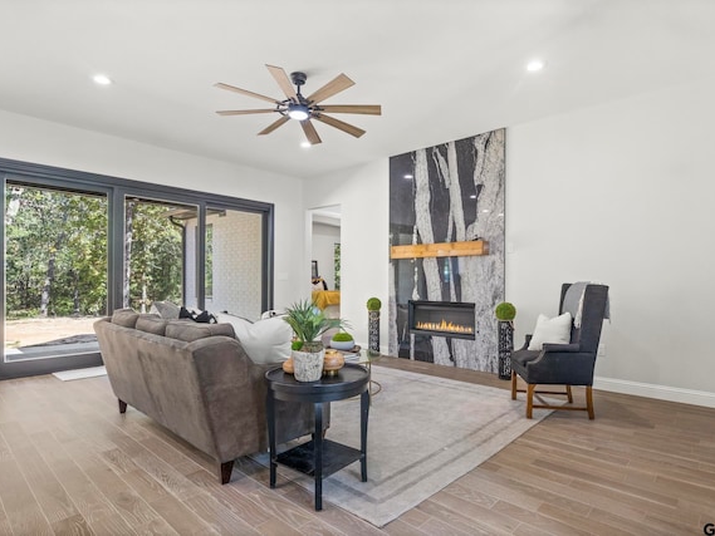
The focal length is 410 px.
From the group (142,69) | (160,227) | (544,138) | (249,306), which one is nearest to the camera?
(142,69)

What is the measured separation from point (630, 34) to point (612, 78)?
0.71 metres

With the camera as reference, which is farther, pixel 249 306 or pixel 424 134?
pixel 249 306

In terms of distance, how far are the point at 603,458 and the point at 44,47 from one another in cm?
494

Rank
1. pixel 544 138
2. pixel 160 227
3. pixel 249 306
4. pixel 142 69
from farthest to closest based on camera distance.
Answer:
pixel 249 306 → pixel 160 227 → pixel 544 138 → pixel 142 69

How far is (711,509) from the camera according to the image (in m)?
1.95

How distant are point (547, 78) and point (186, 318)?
3786 mm

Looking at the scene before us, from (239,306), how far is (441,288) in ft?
11.4

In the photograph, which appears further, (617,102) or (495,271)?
(495,271)

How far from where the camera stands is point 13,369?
4.62 m

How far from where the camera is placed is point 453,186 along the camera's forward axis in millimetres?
5289

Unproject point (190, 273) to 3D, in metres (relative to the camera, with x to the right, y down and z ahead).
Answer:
(-2.49, 0.08, 6.20)

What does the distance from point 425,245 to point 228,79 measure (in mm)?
3076

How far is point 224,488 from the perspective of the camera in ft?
7.24

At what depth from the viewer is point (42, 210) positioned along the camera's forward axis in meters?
4.97

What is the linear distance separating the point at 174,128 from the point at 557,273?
4737 millimetres

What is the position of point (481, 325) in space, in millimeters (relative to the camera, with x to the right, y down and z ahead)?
(1528, 708, 4976)

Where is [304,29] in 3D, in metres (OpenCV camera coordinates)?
(-0.37, -1.69, 2.90)

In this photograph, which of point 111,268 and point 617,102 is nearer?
point 617,102

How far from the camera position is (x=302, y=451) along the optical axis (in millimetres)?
2351

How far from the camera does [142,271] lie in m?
5.68

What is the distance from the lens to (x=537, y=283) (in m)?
4.58

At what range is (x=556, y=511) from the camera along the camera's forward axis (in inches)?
76.8
